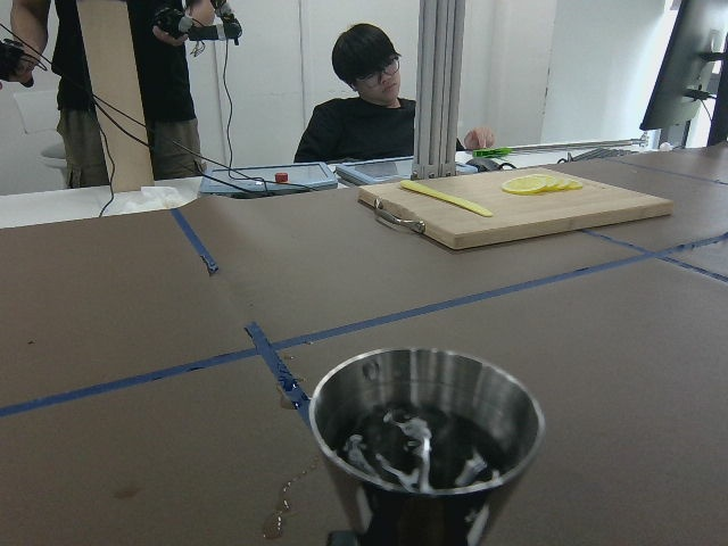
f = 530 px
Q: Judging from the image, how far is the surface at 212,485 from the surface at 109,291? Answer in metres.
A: 0.263 metres
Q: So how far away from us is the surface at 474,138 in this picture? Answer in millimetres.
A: 1666 millimetres
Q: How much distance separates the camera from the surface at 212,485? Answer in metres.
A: 0.248 metres
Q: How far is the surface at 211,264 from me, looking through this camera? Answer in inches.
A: 19.9 inches
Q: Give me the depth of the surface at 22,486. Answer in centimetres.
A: 24.7 centimetres
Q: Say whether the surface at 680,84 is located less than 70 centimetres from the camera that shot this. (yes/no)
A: no
